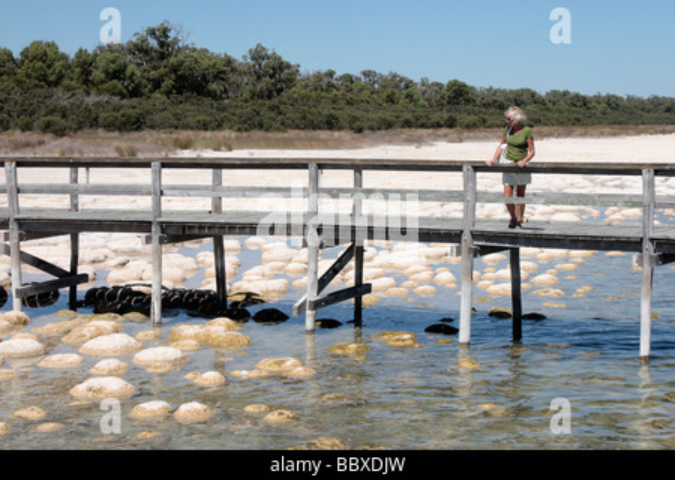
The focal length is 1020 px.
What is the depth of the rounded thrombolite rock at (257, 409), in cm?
1125.0
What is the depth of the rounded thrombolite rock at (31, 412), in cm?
1105.5
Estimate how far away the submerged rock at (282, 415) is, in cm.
1094.5
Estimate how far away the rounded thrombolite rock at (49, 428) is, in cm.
1058.6
